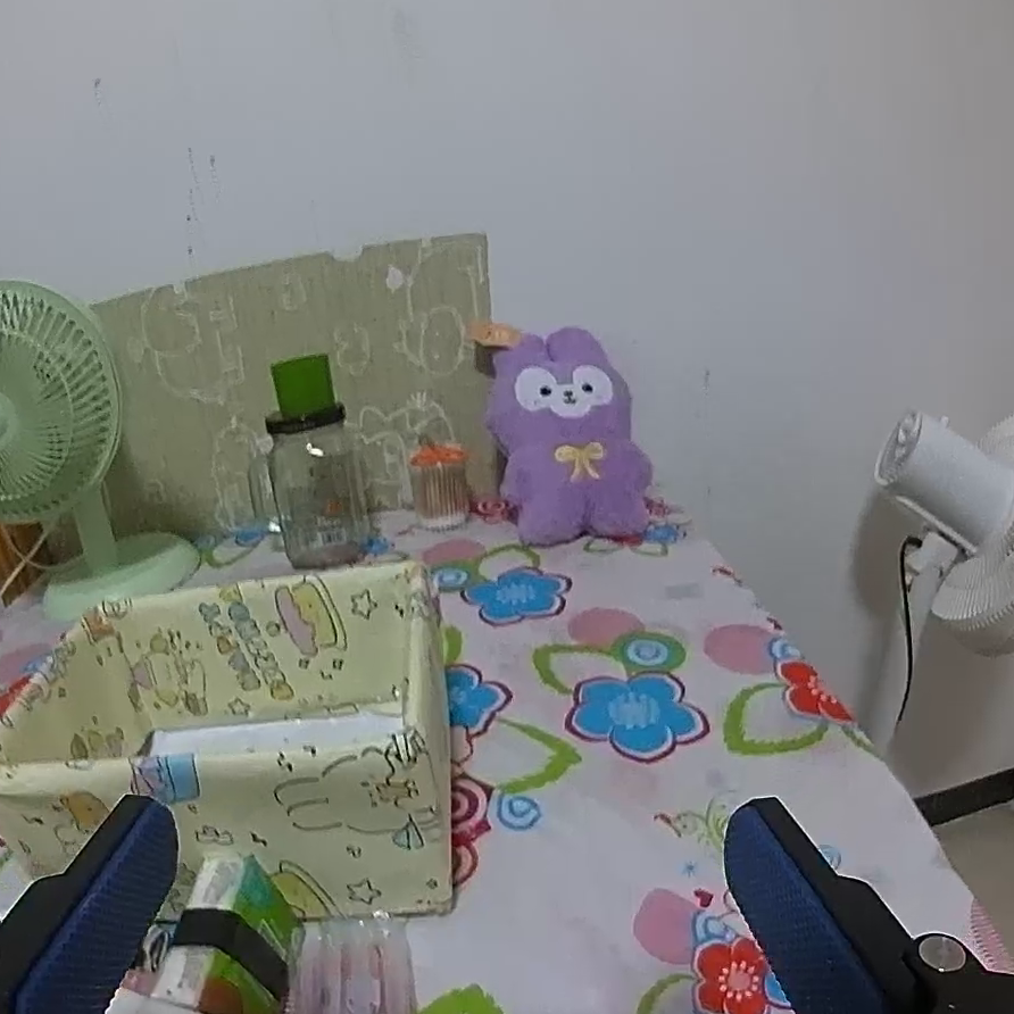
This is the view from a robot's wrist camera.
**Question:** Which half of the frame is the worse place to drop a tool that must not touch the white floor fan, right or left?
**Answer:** right

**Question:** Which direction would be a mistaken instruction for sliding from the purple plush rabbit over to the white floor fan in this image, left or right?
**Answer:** left

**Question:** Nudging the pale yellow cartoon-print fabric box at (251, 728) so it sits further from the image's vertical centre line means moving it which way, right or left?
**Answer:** left

